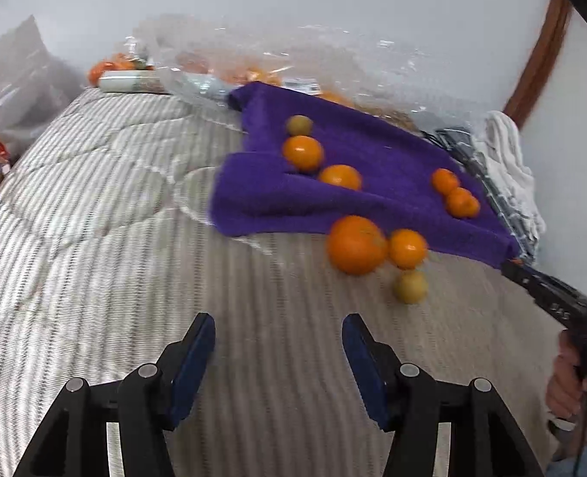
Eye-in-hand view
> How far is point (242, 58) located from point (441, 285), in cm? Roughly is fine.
36 centimetres
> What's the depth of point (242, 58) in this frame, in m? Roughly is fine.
0.30 metres
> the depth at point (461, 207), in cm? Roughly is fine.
28 centimetres
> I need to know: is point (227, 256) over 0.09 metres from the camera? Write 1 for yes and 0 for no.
1
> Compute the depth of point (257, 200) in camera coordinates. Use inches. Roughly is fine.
6 inches
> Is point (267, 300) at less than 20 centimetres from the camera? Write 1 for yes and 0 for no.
1
